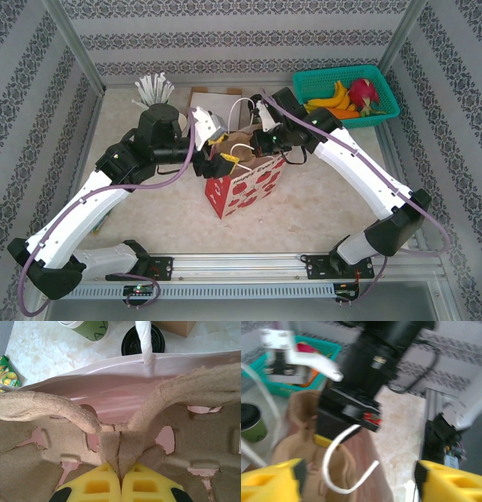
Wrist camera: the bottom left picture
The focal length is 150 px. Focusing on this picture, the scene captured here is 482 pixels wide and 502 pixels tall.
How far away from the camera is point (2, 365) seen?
50.7 centimetres

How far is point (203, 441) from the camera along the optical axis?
0.099 metres

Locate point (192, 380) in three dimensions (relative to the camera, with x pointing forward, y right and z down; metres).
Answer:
(0.061, 0.029, -0.013)

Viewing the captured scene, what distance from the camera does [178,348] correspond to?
0.320 metres

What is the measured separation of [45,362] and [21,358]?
114mm

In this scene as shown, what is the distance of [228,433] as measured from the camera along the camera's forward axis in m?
0.095

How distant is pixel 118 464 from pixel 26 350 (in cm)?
57.1

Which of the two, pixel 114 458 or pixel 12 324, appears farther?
pixel 12 324

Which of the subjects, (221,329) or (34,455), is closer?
(34,455)

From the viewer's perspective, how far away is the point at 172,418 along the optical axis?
0.094 meters

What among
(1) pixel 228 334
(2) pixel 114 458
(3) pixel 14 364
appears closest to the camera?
(2) pixel 114 458

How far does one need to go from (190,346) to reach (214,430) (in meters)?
0.272

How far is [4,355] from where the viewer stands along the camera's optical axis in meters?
0.531

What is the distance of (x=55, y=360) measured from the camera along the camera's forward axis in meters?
0.450

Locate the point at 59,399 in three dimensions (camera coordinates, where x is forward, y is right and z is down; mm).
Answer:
(70, -28, -6)

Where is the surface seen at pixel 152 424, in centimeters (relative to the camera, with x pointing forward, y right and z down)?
(7.8, 1.6, 0.6)

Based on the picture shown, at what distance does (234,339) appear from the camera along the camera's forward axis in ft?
0.925

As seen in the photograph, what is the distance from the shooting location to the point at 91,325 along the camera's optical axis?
1.055ft

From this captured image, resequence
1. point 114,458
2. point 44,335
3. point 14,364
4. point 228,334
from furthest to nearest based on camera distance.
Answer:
point 14,364 → point 44,335 → point 228,334 → point 114,458

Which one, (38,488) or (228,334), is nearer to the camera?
(38,488)

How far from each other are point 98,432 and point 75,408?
16 millimetres

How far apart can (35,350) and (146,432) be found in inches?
21.02
